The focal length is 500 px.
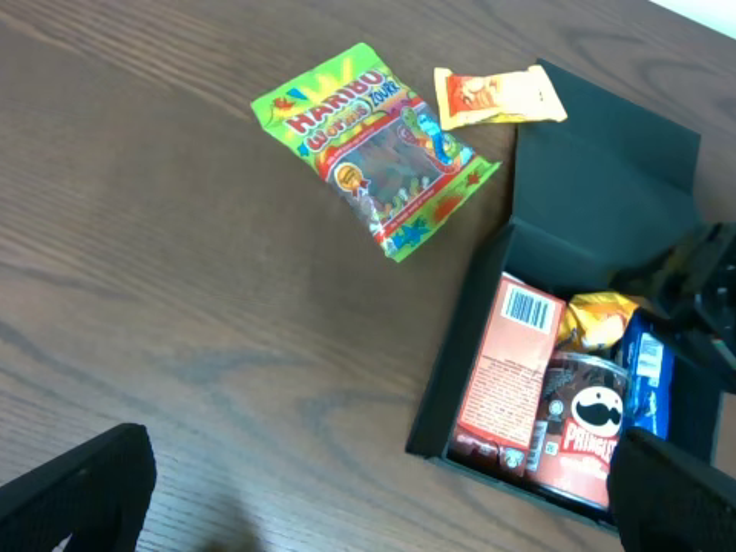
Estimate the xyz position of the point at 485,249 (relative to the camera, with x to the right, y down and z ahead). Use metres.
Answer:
(0.101, -0.023, 0.427)

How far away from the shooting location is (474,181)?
44.8 centimetres

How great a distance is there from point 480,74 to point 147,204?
341mm

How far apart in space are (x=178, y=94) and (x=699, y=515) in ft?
1.547

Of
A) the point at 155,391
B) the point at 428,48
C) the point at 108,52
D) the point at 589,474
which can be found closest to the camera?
the point at 589,474

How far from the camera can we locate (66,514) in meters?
0.072

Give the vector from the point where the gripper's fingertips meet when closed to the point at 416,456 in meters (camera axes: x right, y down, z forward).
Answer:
(0.035, 0.099, 0.271)

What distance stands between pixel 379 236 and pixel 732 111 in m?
0.448

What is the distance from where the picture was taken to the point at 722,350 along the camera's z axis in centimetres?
28.6

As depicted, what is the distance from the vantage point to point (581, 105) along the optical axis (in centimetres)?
50.8

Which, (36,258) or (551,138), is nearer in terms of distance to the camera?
(36,258)

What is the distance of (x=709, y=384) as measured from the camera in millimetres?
376

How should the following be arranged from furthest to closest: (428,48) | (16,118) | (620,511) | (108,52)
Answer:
(428,48) → (108,52) → (16,118) → (620,511)

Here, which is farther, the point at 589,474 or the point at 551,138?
the point at 551,138

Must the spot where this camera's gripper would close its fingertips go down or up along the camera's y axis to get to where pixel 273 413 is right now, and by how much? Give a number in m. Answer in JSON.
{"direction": "down", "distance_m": 0.071}

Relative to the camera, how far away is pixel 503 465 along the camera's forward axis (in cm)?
34.9

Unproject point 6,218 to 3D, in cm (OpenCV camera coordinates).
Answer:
(-28.0, -4.5, 38.9)

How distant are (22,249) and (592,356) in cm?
44.1

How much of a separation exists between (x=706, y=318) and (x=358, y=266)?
0.252 metres

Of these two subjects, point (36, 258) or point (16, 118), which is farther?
point (16, 118)

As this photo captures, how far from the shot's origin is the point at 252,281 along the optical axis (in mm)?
407

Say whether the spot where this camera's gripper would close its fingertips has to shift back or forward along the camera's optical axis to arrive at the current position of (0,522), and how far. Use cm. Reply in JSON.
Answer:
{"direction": "back", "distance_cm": 3.4}

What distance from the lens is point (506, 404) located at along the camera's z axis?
0.358 meters

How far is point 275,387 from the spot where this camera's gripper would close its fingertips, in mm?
306

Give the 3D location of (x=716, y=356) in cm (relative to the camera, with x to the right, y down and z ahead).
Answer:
(21.1, 4.9, 29.4)

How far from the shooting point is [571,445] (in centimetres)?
34.4

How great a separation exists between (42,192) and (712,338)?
0.486 m
